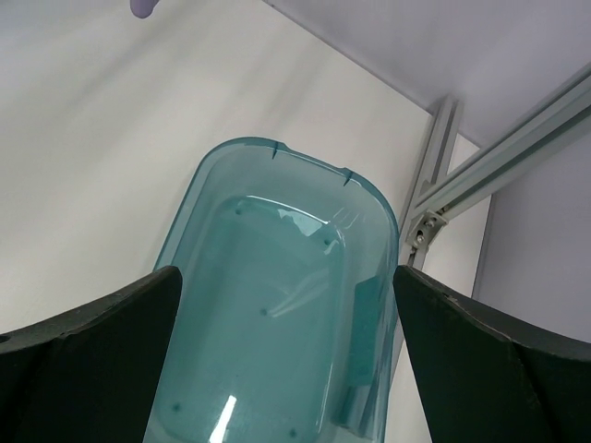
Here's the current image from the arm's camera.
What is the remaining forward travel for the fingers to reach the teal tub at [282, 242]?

21.1 centimeters

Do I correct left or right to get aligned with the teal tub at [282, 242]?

Left

